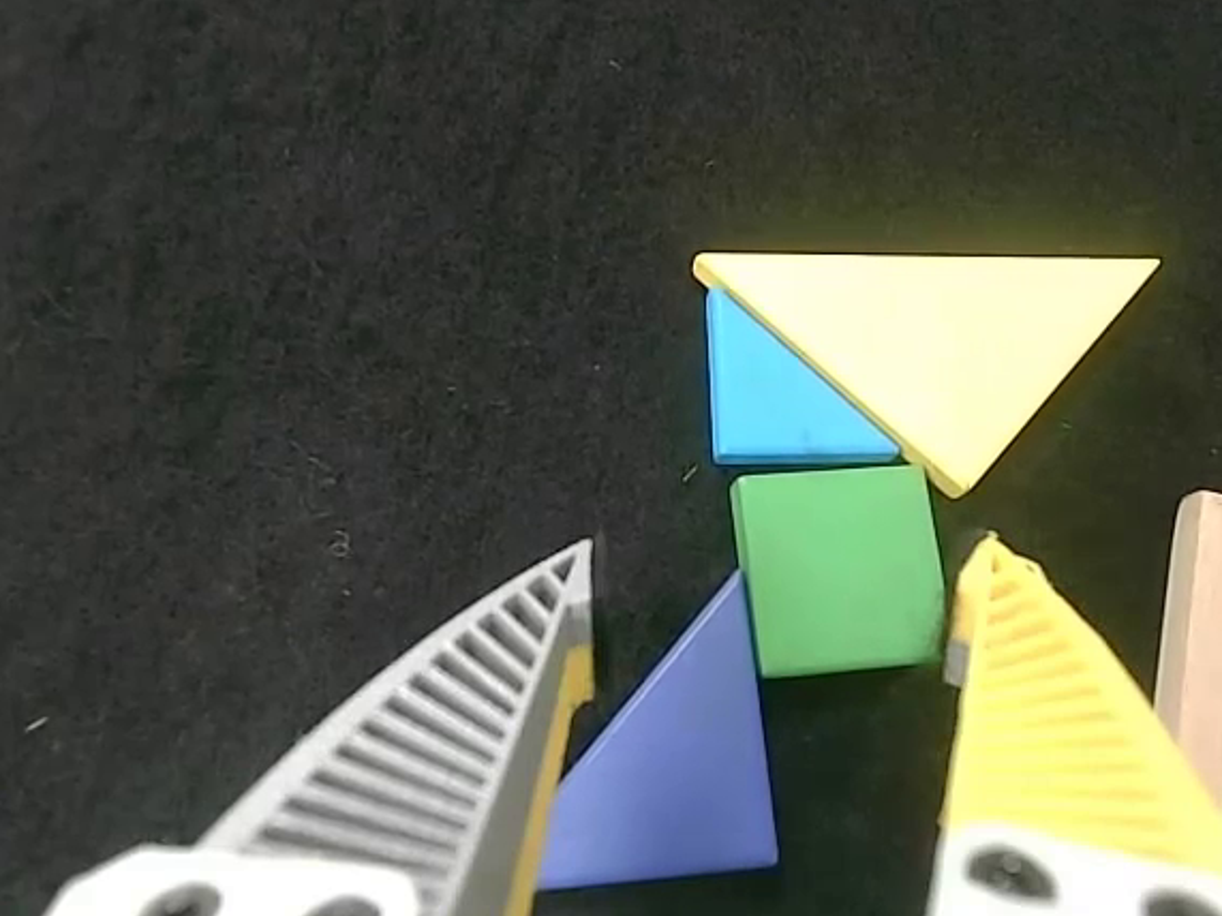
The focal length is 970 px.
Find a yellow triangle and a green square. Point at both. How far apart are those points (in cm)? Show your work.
Yellow triangle: pixel (936, 330), depth: about 19.0 cm
Green square: pixel (835, 566), depth: about 17.2 cm
Difference in the image plane: about 4.9 cm
Depth difference = 19.0 - 17.2 = 1.8 cm
Total distance = sqrt(difference in the image plane^2 + depth difference^2) = sqrt(4.9^2 + 1.8^2) = 5.2 cm
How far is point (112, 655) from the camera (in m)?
0.164
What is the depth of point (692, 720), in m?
0.160
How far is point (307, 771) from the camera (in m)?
0.086
